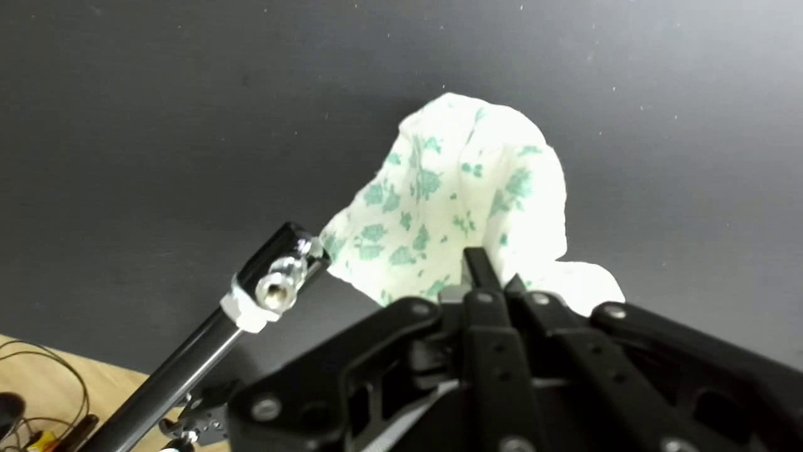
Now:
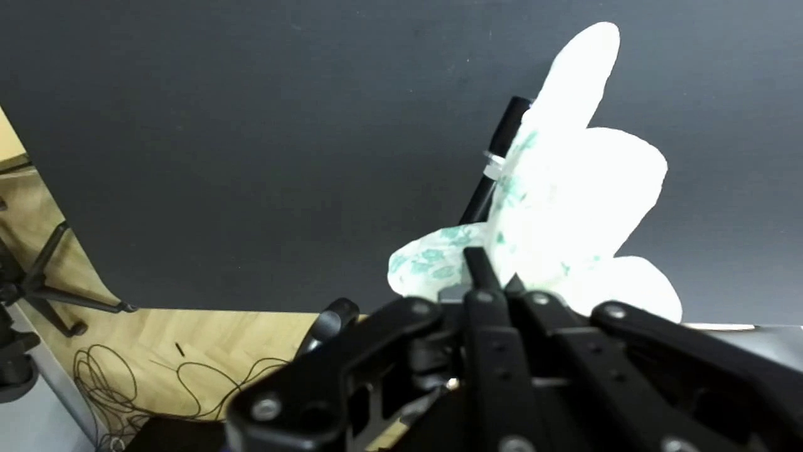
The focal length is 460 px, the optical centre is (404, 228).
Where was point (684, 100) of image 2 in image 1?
hidden
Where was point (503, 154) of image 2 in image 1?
[247, 291]
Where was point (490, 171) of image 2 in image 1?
[227, 304]
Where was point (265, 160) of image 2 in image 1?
[13, 146]
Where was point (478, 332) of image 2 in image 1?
on the gripper
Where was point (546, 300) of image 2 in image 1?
on the gripper
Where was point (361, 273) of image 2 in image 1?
[111, 317]
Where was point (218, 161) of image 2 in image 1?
out of view
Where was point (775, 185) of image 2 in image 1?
hidden
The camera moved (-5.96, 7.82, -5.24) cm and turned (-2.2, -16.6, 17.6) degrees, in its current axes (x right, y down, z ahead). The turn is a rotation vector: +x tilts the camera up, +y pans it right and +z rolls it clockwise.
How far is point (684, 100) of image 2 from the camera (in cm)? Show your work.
Same point in image 1: hidden, so can't triangulate
Estimated depth ≈ 40.3 cm
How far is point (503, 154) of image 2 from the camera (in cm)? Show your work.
Same point in image 1: (247, 291)
Lens distortion: small
With the camera's turn undone = (247, 291) rotated by (2.2, 16.6, -17.6) degrees = (406, 293)
Shift in y = 293 - 154 = 139 px
Pixels from centre = 293 - 228 = 65 px
Depth = (focal length · move down - pixels from centre · move ahead) / shift = (460 · 7.82 - 65 · (-5.24)) / 139 = (3597.2 - (-340.6)) / 139 = 3937.8 / 139 = 28.3 cm
